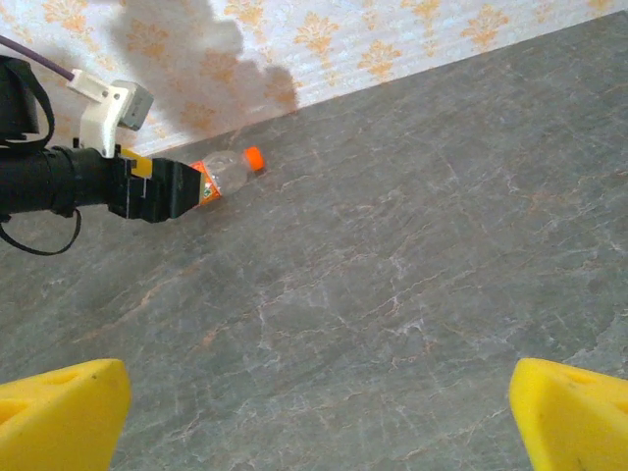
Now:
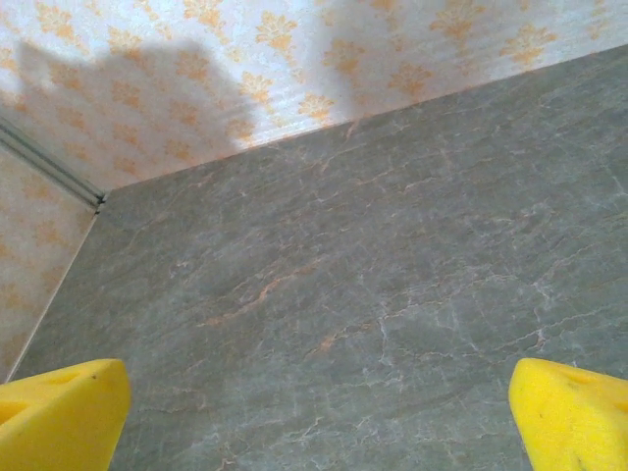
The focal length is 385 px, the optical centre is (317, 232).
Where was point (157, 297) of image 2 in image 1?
[26, 320]
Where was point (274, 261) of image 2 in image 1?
[156, 266]
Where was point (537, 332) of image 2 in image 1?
[393, 298]
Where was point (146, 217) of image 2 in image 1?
[15, 237]
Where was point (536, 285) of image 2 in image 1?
[391, 259]
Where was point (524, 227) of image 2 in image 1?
[382, 211]
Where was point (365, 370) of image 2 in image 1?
[245, 357]
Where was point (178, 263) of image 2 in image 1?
[51, 281]
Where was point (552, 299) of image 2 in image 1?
[404, 269]
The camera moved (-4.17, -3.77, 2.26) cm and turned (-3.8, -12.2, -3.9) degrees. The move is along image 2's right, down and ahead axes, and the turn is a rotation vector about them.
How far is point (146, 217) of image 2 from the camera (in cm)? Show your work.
In image 1: (15, 237)
Lens distortion: small
With the camera's turn undone = (15, 237) rotated by (3.8, 12.2, 3.9) degrees = (130, 197)
Shift in y = 197 - 217 = -20 px
Pixels from centre = 197 - 232 = -35 px
Depth = (focal length * move down - pixels from centre * move ahead) / shift = (385 * (-3.77) - (-35) * 2.26) / (-20) = (-1451.45 - (-79.1)) / (-20) = -1372.35 / (-20) = 68.6 cm
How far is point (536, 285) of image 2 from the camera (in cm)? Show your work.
In image 1: (391, 259)
Lens distortion: small
With the camera's turn undone = (391, 259) rotated by (3.8, 12.2, 3.9) degrees = (479, 242)
Shift in x = 479 - 536 = -57 px
Pixels from centre = 479 - 317 = 162 px
Depth = (focal length * move right - pixels from centre * move ahead) / shift = (385 * (-4.17) - 162 * 2.26) / (-57) = (-1605.45 - 366.12) / (-57) = -1971.57 / (-57) = 34.6 cm
